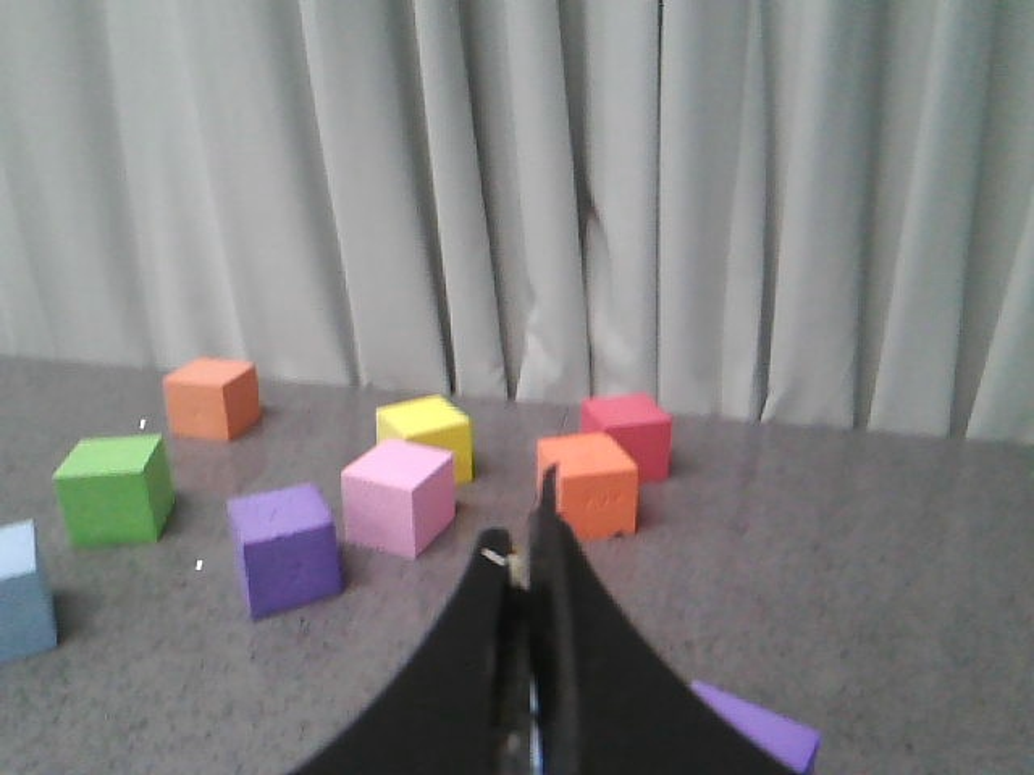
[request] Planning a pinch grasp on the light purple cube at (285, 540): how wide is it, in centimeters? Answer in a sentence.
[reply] Edge to edge, the light purple cube at (285, 540) spans 6.1cm.
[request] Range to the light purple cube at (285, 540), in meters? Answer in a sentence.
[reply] The camera is separated from the light purple cube at (285, 540) by 0.506m.
